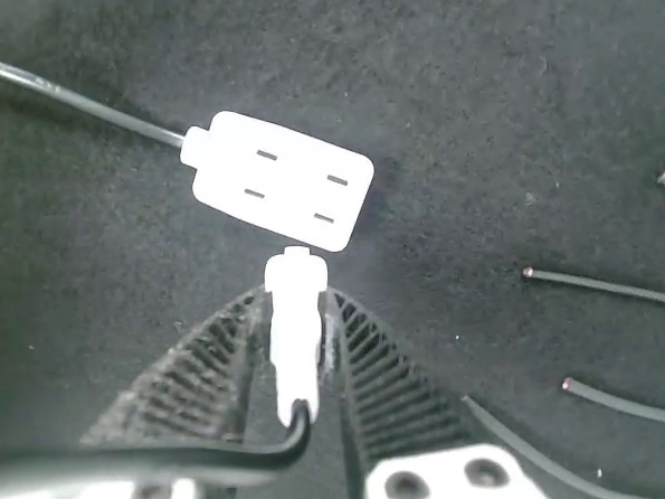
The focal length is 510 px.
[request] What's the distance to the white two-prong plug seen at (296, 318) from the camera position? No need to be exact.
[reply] 0.12 meters
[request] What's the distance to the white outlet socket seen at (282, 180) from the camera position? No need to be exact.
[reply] 0.15 meters
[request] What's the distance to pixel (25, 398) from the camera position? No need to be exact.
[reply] 0.18 meters
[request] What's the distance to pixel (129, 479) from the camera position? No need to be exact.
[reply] 0.07 meters
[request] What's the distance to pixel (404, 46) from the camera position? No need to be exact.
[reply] 0.15 meters
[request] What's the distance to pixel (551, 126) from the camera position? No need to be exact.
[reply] 0.16 meters
